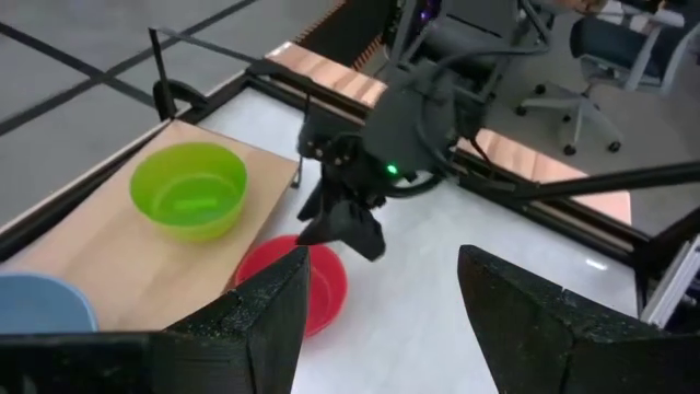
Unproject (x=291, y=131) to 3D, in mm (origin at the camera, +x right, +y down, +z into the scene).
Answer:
(-106, -119, 610)

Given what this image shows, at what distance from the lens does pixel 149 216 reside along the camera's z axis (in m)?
0.377

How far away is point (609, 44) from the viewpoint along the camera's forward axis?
2001 mm

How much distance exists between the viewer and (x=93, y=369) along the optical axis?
0.036 meters

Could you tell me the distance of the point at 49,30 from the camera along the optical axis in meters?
2.045

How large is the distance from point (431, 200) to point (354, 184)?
0.266 meters

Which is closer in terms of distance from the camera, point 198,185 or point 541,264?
point 198,185

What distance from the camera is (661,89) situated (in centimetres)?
197.9

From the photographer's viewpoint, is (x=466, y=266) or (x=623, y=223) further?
(x=623, y=223)

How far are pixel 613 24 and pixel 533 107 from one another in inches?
25.44

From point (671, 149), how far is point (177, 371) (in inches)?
133.67

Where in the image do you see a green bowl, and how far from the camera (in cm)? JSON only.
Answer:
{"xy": [188, 192], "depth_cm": 42.4}

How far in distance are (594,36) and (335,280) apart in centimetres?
238.4

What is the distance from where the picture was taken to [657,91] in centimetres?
200.1

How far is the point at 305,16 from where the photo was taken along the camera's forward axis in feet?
8.768

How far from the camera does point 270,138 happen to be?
591 millimetres

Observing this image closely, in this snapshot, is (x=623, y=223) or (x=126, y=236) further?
(x=623, y=223)

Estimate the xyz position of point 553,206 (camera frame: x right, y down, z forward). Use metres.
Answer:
(0.340, 0.009, 0.597)
